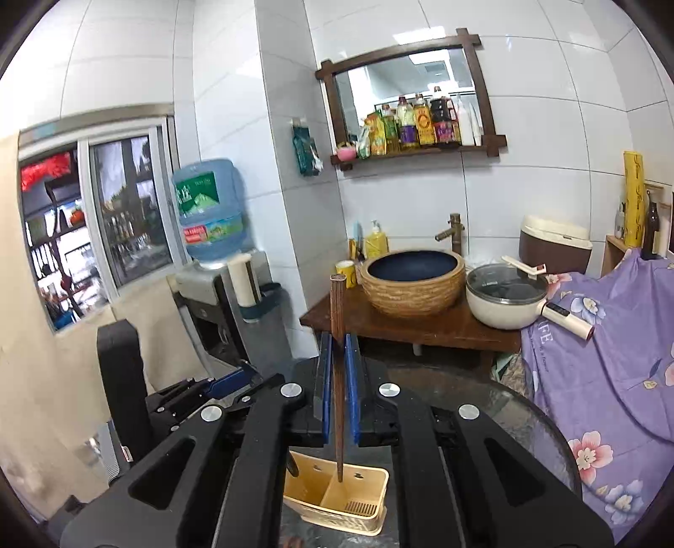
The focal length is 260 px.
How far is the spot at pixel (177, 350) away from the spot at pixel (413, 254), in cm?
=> ~115.4 cm
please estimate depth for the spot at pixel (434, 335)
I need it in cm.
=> ~73.0 cm
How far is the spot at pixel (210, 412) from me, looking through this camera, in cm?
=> ~6.2 cm
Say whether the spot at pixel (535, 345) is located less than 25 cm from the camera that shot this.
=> No
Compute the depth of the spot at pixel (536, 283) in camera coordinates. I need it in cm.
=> ~61.5 cm
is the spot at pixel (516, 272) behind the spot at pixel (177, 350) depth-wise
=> No
